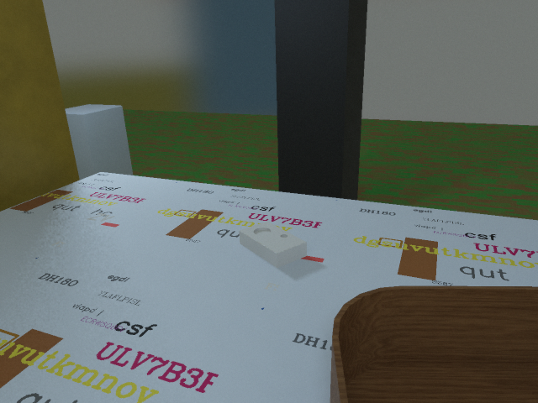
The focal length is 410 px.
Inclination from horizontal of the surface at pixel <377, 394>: 0 deg
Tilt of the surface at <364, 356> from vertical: 0 deg
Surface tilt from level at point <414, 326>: 90 deg
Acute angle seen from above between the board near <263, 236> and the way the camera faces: 36 deg
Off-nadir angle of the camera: 69 deg
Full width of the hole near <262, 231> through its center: 0.8 in
